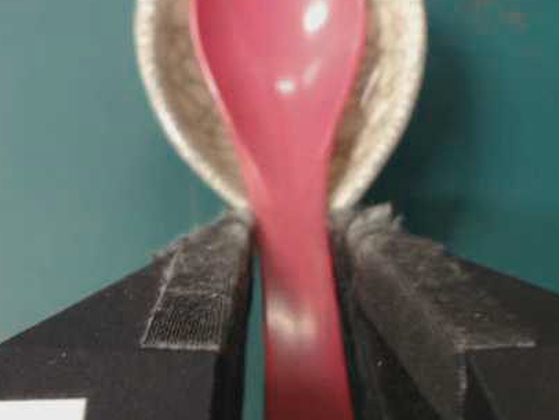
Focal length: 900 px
* **the spot at pixel 254,8 to the spoon located at 278,24 dist:** 0.6 centimetres.
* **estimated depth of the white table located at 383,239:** No white table visible.
* **the spot at pixel 264,17 depth (from camera):** 19.5 centimetres.
* **depth to the spot at pixel 298,130:** 18.1 centimetres.
